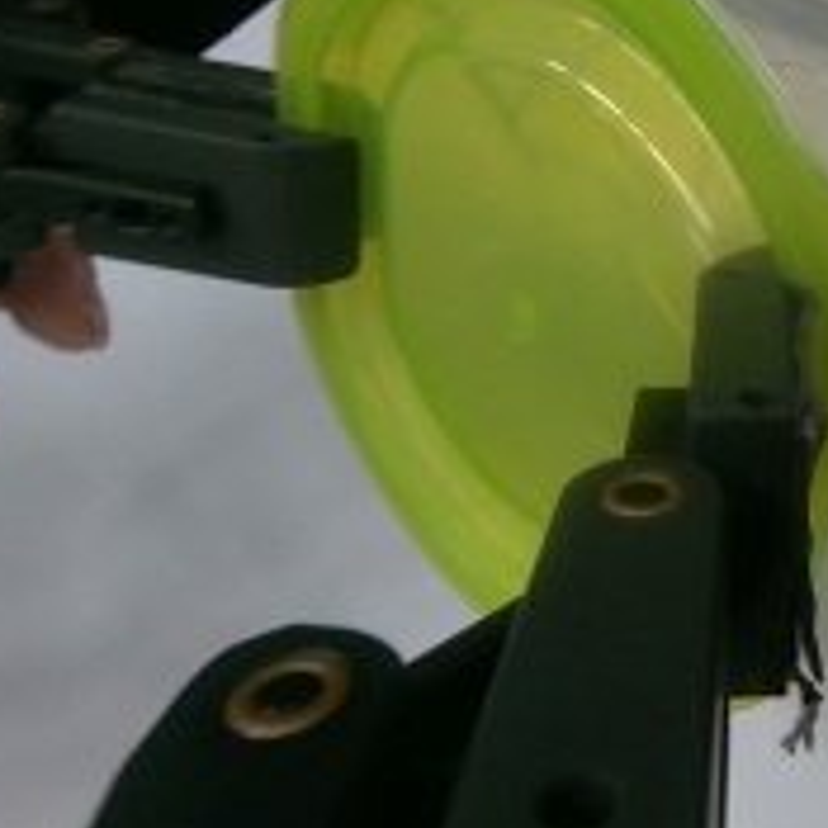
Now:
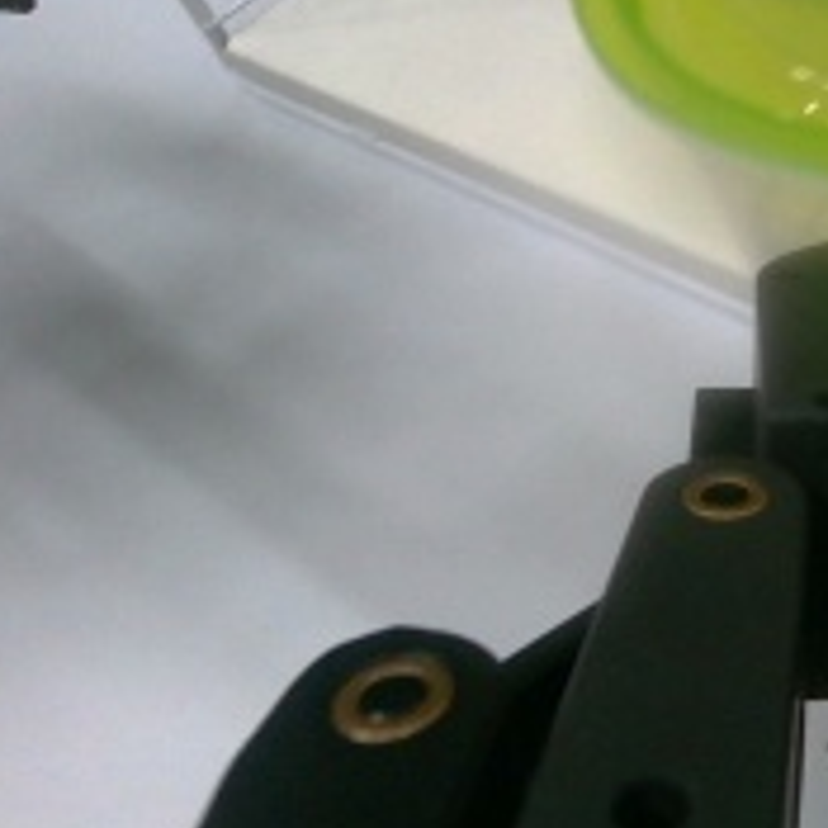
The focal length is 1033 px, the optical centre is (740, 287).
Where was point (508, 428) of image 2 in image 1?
hidden
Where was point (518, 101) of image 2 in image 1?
hidden
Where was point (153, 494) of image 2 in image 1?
hidden
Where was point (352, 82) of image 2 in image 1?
hidden
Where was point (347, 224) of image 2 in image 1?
hidden
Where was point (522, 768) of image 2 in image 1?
on the gripper
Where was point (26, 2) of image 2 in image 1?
moved
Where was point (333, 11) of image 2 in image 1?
hidden
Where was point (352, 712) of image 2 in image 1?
on the gripper
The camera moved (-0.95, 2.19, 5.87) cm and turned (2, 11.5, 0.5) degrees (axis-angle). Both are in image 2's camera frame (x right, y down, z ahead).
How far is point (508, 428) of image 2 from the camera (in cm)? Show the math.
Same point in image 1: hidden, so can't triangulate
Depth ≈ 19.6 cm
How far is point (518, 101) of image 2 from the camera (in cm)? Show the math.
Same point in image 1: hidden, so can't triangulate
Depth ≈ 23.4 cm
